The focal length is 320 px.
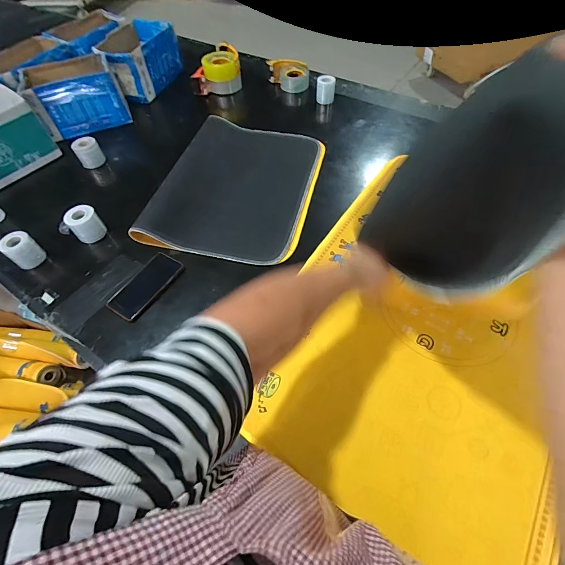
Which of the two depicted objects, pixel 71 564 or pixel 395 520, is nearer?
pixel 71 564

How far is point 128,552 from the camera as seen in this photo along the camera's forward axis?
0.142 metres

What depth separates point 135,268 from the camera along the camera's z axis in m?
0.722

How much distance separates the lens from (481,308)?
0.577 m

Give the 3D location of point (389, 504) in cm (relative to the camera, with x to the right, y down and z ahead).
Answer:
(14.7, 30.4, 43.4)

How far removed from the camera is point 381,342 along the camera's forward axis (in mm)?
563

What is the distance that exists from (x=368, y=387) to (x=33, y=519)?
46.9cm

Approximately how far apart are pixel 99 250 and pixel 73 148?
326mm

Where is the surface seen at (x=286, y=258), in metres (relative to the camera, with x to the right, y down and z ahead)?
(0.009, -0.055, 0.721)

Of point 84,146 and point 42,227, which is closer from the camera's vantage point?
point 84,146

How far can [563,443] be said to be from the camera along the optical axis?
0.210 m

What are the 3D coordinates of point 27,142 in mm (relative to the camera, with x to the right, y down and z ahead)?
(-717, -394, 887)

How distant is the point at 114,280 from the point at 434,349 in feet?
2.210

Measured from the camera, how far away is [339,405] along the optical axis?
1.684ft

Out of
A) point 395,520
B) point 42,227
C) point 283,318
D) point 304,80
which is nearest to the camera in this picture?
point 283,318

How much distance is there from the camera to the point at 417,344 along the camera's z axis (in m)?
0.560

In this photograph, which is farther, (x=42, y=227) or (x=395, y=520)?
(x=42, y=227)

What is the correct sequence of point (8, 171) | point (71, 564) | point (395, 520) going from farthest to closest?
point (8, 171) → point (395, 520) → point (71, 564)

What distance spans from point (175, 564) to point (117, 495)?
0.043 meters

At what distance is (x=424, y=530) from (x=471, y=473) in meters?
0.104

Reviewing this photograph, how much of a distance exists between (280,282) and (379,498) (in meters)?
0.339

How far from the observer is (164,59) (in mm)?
1182

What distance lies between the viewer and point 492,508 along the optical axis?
0.423m
